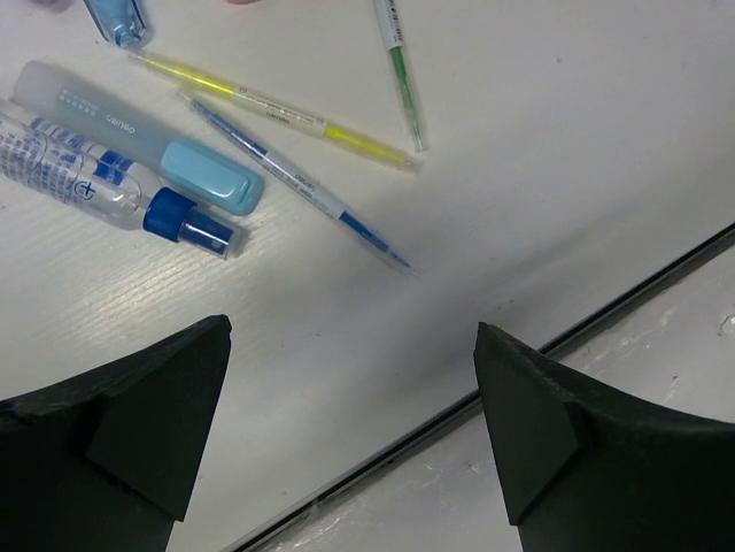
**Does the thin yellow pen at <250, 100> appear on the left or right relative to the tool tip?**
left

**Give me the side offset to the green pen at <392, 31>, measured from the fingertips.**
right by 17 mm

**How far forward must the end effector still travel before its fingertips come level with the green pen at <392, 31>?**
about 164 mm

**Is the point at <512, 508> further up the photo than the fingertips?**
no

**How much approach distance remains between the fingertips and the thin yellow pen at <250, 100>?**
about 132 mm

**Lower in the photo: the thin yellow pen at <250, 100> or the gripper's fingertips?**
the gripper's fingertips

